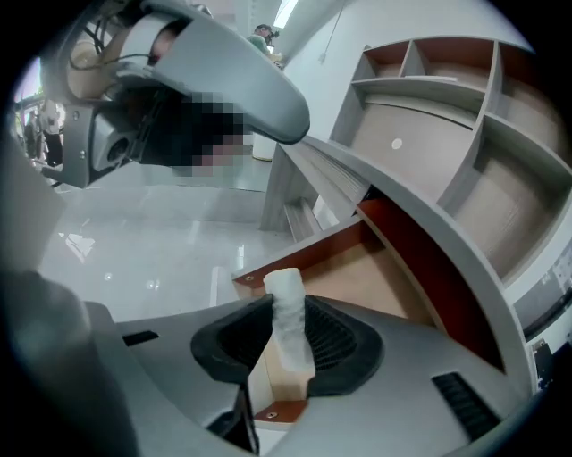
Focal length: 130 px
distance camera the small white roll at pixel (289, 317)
10 cm
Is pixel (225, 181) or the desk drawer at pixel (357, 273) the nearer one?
The desk drawer at pixel (357, 273)
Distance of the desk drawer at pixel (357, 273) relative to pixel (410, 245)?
9 cm
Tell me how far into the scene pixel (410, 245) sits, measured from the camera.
9 cm
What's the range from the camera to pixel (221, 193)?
79 cm
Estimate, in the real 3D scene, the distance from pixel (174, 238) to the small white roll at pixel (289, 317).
95 cm
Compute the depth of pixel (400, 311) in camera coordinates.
11 cm
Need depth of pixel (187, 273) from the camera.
60 cm
